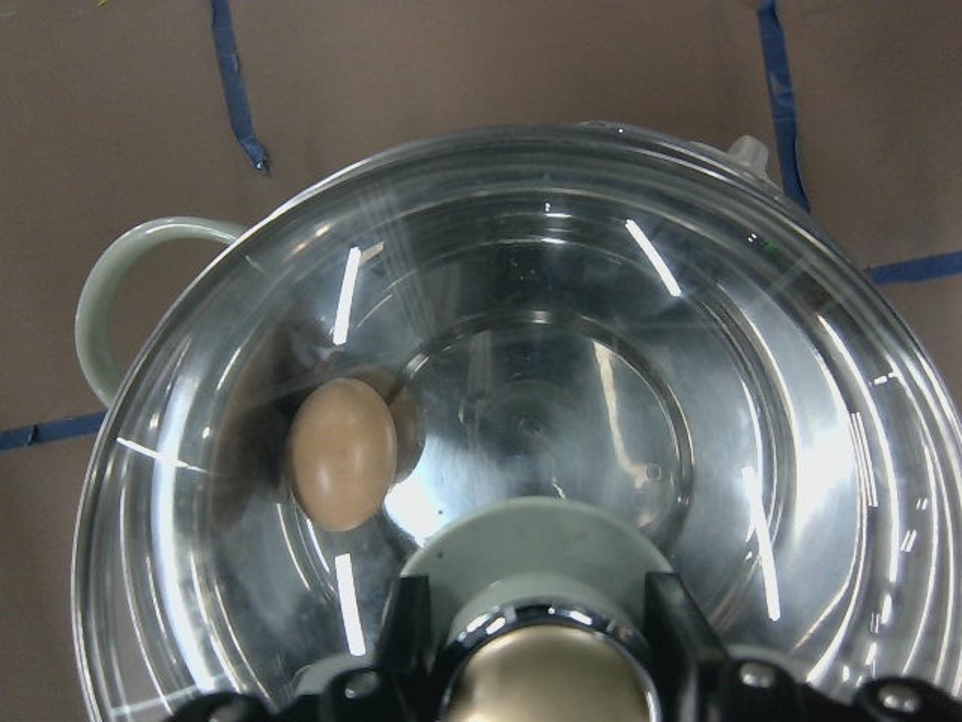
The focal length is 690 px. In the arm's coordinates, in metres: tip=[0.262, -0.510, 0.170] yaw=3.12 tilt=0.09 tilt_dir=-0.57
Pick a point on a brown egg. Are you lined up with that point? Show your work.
Brown egg: at (341, 442)
Where the gripper would land: (537, 617)
Offset right in the image ≈ -0.074 m
Offset up in the image ≈ 0.024 m
Image right, in the arm's axes = (cos(yaw), sin(yaw)) = (cos(3.12), sin(3.12)) = (-1.000, 0.022)
Image up, in the arm's axes = (-sin(yaw), cos(yaw)) = (-0.022, -1.000)
Move = offset right · image right + offset up · image up = -0.074 · (-1.000, 0.022) + 0.024 · (-0.022, -1.000) = (0.073, -0.026) m
Target = tip + move = (0.262, -0.510) + (0.073, -0.026) = (0.335, -0.536) m
Length of the move = √(0.073² + (-0.026)²) = 0.077 m
Lined up (within 0.02 m)? 0.077 ≥ 0.02, so no
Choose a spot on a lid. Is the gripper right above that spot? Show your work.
Lid: at (589, 315)
Where the gripper would land: (537, 617)
Offset right in the image ≈ 0.021 m
Offset up in the image ≈ 0.071 m
Image right, in the arm's axes = (cos(yaw), sin(yaw)) = (cos(3.12), sin(3.12)) = (-1.000, 0.022)
Image up, in the arm's axes = (-sin(yaw), cos(yaw)) = (-0.022, -1.000)
Move = offset right · image right + offset up · image up = 0.021 · (-1.000, 0.022) + 0.071 · (-0.022, -1.000) = (-0.023, -0.071) m
Target = tip + move = (0.262, -0.510) + (-0.023, -0.071) = (0.239, -0.581) m
Length of the move = √((-0.023)² + (-0.071)²) = 0.075 m
Lined up (within 0.02 m)? 0.075 ≥ 0.02, so no
